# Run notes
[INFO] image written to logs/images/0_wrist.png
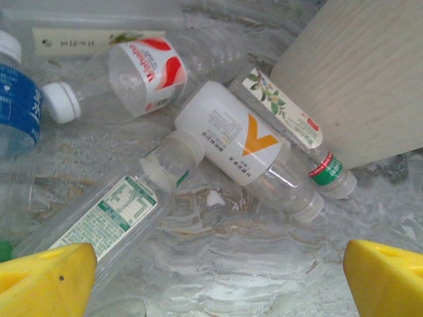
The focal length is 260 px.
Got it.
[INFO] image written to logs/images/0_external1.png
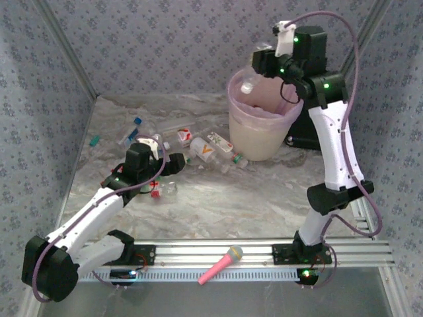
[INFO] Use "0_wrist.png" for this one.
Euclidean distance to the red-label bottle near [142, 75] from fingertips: 7.3 in
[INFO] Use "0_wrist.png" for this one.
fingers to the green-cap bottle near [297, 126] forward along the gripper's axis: 8.6 in
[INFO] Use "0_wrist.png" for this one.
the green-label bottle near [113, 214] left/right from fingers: 2.8 in left
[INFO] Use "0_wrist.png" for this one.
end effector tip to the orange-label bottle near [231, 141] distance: 6.5 in
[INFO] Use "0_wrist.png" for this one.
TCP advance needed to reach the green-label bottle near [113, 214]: 2.8 in
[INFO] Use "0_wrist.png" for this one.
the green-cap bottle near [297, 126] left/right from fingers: 3.6 in right
